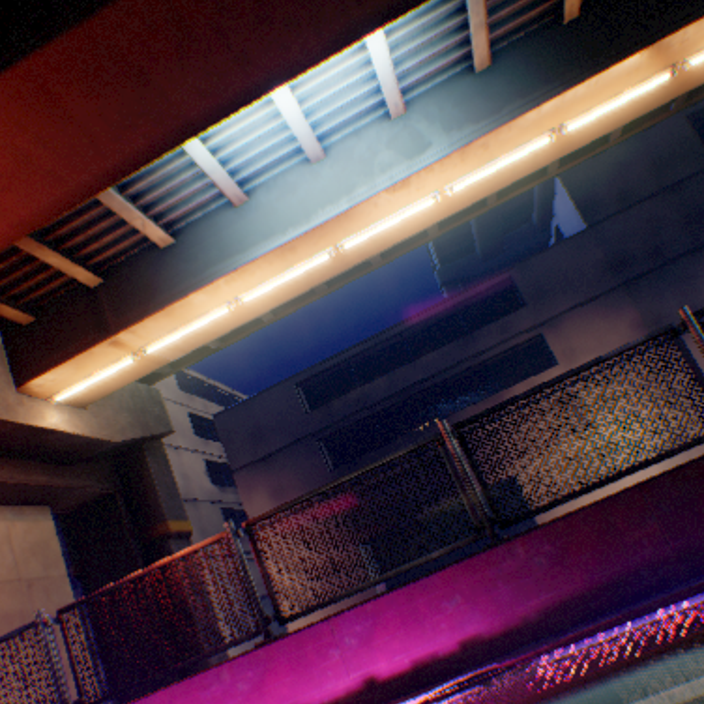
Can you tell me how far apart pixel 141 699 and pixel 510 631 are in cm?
365

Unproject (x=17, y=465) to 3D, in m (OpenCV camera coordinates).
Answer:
(-7.61, 2.66, 13.81)

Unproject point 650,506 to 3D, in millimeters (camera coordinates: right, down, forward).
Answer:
(2535, 1317, 4848)

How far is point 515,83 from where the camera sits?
11.6m

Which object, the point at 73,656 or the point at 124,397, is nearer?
the point at 73,656

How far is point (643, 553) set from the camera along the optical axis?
4.76 m

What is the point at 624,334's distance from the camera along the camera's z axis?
25.2 meters

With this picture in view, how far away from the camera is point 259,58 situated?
8.30 m

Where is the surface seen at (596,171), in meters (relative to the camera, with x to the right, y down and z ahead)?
(11.02, -7.93, 27.55)

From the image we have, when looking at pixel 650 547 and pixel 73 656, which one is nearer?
pixel 650 547

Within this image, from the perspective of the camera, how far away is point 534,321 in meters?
26.4

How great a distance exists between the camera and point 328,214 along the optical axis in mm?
11994

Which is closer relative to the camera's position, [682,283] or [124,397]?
[124,397]

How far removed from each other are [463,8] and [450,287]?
44185mm

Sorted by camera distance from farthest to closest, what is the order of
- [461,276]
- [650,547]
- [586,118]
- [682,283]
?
[461,276] → [682,283] → [586,118] → [650,547]

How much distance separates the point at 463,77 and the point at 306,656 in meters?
10.7

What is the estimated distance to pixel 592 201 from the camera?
27.2 metres

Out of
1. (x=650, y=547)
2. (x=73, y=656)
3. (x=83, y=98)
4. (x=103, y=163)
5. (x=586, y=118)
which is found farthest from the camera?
(x=586, y=118)

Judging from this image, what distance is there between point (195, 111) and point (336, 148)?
4.19 m

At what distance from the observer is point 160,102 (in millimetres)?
8296

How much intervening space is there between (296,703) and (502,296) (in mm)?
24929

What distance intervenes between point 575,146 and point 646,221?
1555 cm

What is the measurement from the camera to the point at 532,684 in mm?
3534
